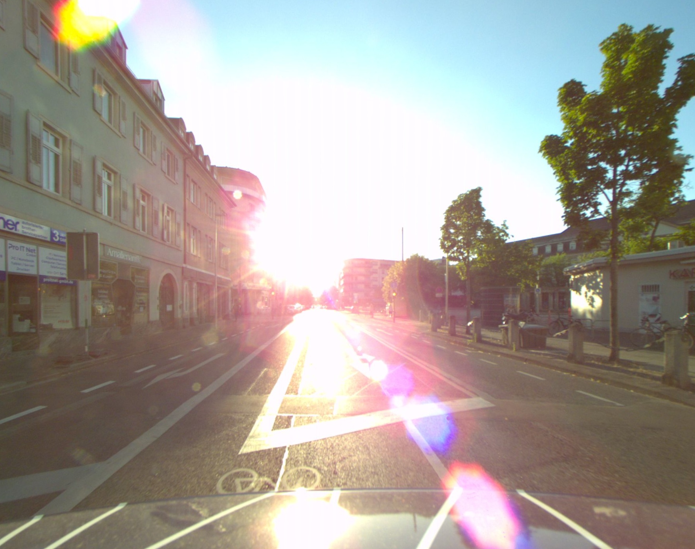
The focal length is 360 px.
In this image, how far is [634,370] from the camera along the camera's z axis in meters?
8.47

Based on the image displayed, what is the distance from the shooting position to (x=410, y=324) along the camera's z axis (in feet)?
92.9

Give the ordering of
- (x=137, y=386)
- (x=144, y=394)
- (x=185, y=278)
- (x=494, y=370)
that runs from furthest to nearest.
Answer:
(x=185, y=278)
(x=494, y=370)
(x=137, y=386)
(x=144, y=394)

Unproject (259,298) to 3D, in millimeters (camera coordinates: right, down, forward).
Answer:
(-13225, 3804, 52771)

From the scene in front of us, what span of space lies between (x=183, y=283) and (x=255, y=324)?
8.45m

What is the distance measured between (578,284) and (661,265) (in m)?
6.27

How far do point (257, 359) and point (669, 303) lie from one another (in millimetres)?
18882

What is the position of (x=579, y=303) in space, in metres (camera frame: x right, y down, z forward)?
(14.93, 1.98, 23.51)

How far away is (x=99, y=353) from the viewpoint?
1139cm

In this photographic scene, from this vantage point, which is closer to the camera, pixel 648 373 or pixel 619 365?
pixel 648 373

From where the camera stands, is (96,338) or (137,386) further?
(96,338)

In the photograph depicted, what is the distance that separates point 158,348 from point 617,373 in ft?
46.1

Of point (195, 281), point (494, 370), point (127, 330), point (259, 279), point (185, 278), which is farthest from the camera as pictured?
point (259, 279)

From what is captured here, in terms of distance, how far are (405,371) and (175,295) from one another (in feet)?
56.3

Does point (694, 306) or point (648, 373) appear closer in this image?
point (648, 373)

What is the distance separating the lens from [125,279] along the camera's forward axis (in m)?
15.3

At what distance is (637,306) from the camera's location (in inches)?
722

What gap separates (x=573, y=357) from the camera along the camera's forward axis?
9134 mm

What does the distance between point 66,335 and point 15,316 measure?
1.76 meters

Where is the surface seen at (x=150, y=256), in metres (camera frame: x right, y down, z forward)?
(-9.87, -0.84, 17.68)

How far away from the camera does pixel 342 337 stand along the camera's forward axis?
653 inches

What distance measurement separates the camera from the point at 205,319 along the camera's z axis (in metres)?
26.1

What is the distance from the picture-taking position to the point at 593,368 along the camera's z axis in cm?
882
